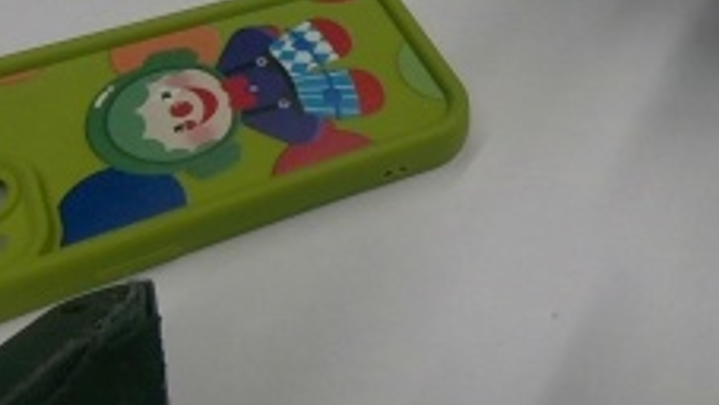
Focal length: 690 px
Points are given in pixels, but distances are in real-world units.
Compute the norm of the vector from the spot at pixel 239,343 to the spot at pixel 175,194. 1.6 inches
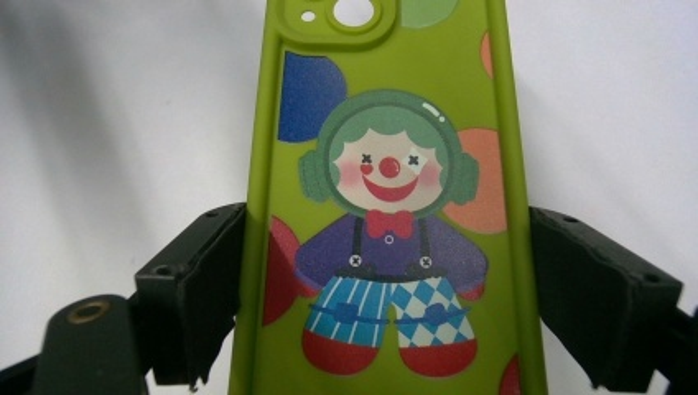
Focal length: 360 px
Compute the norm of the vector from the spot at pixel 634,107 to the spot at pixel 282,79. 6.2 inches
